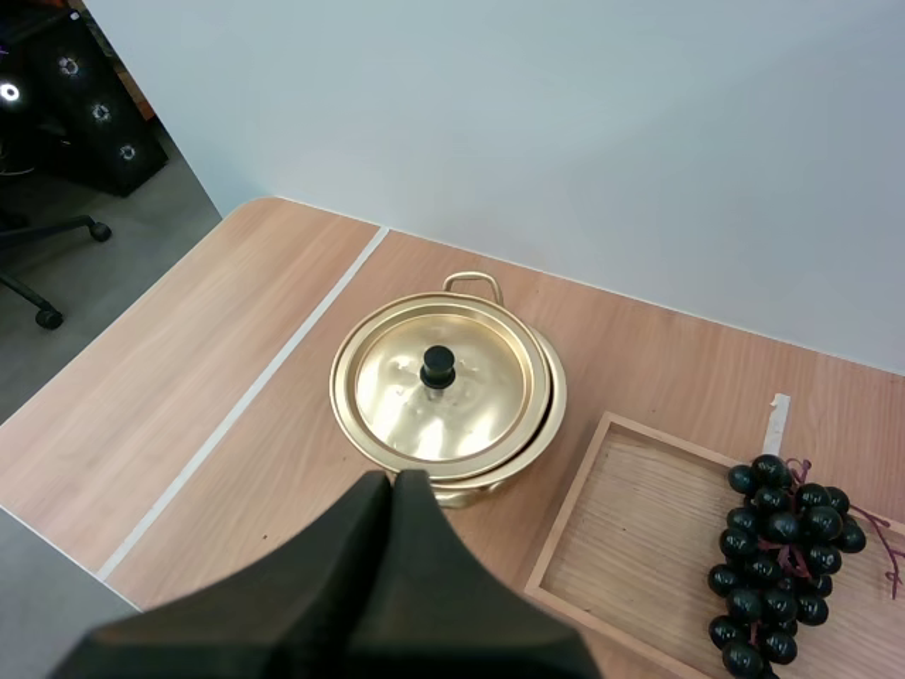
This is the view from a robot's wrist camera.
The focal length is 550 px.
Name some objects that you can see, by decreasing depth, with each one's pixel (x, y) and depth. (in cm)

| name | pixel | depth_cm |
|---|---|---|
| black office chair | [14, 228] | 194.9 |
| gold pot lid | [446, 385] | 41.8 |
| wooden tray | [628, 555] | 39.7 |
| gold metal pot | [464, 492] | 38.0 |
| dark grape bunch | [782, 549] | 35.7 |

